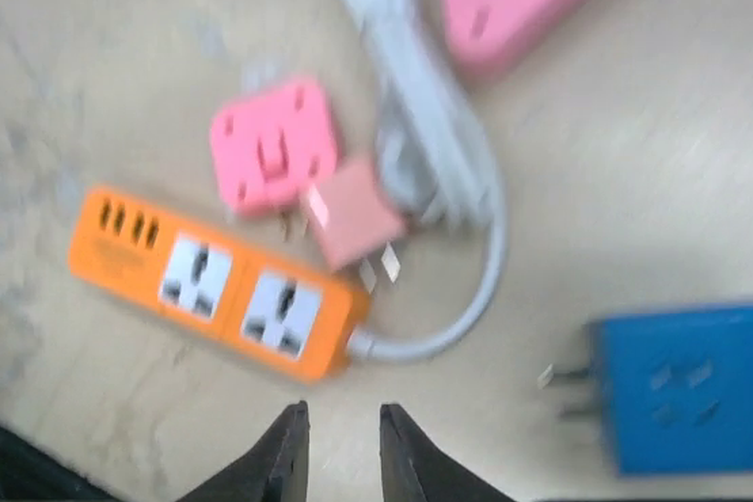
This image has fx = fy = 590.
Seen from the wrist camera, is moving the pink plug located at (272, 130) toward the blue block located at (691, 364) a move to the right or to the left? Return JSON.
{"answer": "right"}
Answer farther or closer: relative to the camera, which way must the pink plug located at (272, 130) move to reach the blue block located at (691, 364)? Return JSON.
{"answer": "closer"}
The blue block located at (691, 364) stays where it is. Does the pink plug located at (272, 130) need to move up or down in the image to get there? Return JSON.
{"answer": "down"}
